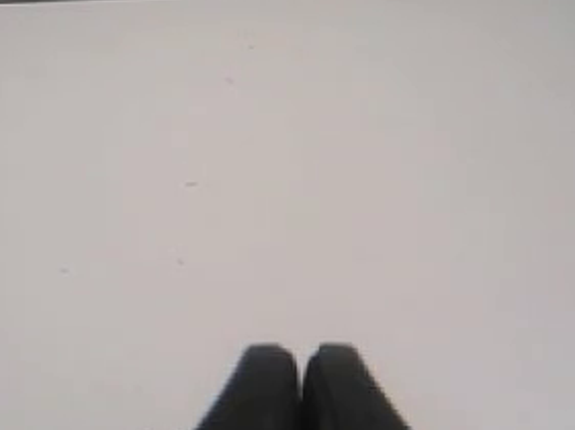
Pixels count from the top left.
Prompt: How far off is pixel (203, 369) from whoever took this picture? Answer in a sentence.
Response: Pixel (203, 369) sits about 38 cm away.

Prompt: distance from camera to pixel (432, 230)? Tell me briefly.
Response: 46 cm from the camera.

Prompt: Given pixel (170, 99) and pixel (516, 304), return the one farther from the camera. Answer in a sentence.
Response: I'd go with pixel (170, 99).

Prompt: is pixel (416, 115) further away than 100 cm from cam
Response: no

